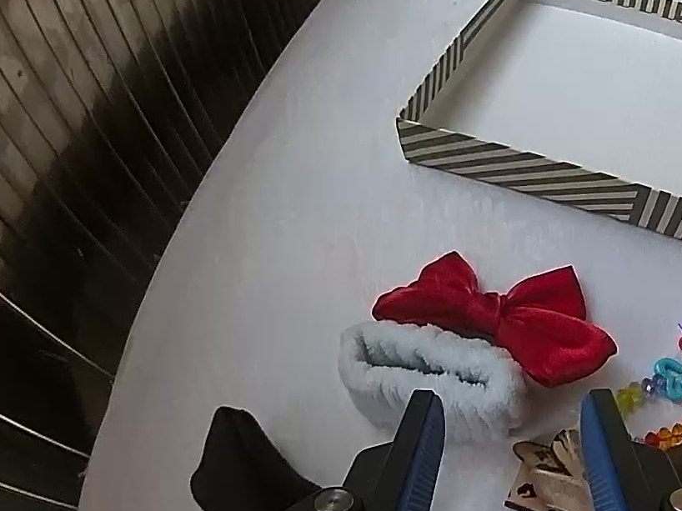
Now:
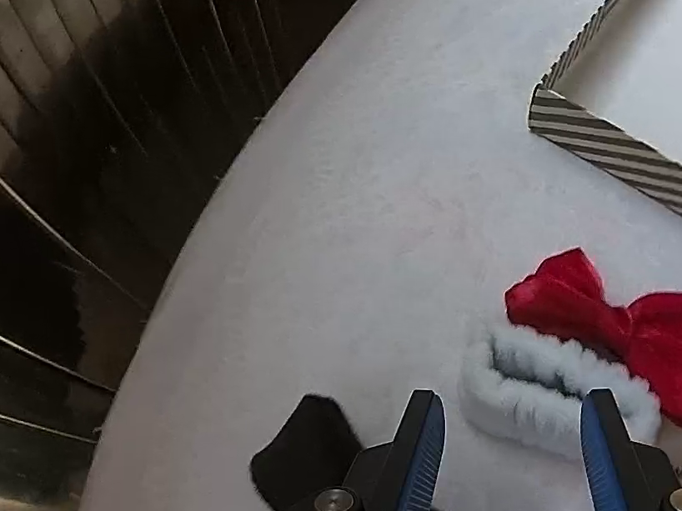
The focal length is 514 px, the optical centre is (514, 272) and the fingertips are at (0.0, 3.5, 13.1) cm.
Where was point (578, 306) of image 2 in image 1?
[446, 298]
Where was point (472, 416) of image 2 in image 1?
[359, 406]
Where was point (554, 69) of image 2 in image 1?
[413, 103]
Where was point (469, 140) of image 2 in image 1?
[356, 185]
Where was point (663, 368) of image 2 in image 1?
[533, 339]
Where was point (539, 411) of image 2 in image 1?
[402, 390]
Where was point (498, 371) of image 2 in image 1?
[365, 362]
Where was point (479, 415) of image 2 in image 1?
[360, 403]
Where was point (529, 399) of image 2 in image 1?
[391, 381]
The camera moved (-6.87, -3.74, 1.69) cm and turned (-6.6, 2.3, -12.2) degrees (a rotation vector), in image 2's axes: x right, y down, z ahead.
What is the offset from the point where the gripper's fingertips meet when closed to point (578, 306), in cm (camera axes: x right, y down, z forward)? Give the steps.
Same point in image 1: (446, 298)
Lens distortion: small
Corrected for the turn = (446, 298) rotated by (6.6, -2.3, 12.2) degrees = (427, 222)
Shift in x = 427 - 578 = -151 px
Pixels from centre = 427 - 514 = -87 px
Depth = (focal length * move right - pixels from centre * move ahead) / shift = (514 * (-6.87) - (-87) * 1.69) / (-151) = (-3531.18 - (-147.03)) / (-151) = -3384.15 / (-151) = 22.4 cm
Right of the camera = (x - centre x) * depth / focal length = (578 - 514) * 22.4 / 514 = 2.8 cm
Down from the camera = (y - centre y) * depth / focal length = (306 - 272) * 22.4 / 514 = 1.5 cm
Offset = (right, down, depth) - fingertips = (2.8, 1.5, 22.4) - (0.0, 3.5, 13.1) = (2.8, -2.0, 9.3) cm
Between the fingers? no
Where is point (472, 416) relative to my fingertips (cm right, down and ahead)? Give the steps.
Same point in image 1: (359, 406)
Lens distortion: small
Corrected for the turn = (359, 406) rotated by (6.6, -2.3, 12.2) degrees = (321, 309)
Shift in x = 321 - 472 = -151 px
Pixels from centre = 321 - 514 = -193 px
Depth = (focal length * move right - pixels from centre * move ahead) / shift = (514 * (-6.87) - (-193) * 1.69) / (-151) = (-3531.18 - (-326.17)) / (-151) = -3205.01 / (-151) = 21.2 cm
Right of the camera: about -1.8 cm
Down from the camera: about 6.1 cm
Offset = (right, down, depth) - fingertips = (-1.8, 6.1, 21.2) - (0.0, 3.5, 13.1) = (-1.8, 2.6, 8.1) cm
Between the fingers? no
